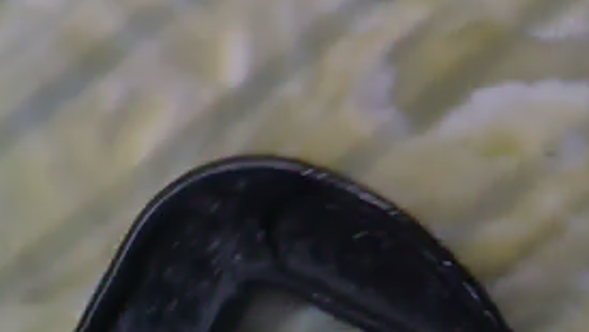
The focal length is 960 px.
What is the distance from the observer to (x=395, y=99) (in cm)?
31.9

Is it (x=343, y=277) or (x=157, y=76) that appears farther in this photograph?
(x=157, y=76)

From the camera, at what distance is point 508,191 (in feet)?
1.026

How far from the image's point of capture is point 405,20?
319mm

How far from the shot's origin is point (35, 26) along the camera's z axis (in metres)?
0.340

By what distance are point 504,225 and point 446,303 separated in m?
0.034

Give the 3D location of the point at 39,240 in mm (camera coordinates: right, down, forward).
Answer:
(-84, 25, 339)

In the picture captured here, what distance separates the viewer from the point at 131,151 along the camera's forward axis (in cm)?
33.4

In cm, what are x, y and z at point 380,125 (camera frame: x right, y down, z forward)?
(2.8, -1.4, 32.0)

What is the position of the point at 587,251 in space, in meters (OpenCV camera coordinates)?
(0.096, 0.028, 0.308)

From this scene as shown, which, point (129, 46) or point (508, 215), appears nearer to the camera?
point (508, 215)

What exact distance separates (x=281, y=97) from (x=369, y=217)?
52 mm

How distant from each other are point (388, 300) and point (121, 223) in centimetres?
9.4

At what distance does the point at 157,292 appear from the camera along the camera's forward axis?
0.319 m

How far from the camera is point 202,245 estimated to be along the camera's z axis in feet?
1.037

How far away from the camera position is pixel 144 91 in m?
0.333

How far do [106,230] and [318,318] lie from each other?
0.076 m

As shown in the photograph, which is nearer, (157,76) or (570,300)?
(570,300)

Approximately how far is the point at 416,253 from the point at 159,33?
4.44 inches

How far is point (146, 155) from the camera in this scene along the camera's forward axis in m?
0.333

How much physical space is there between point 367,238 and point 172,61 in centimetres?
8.9
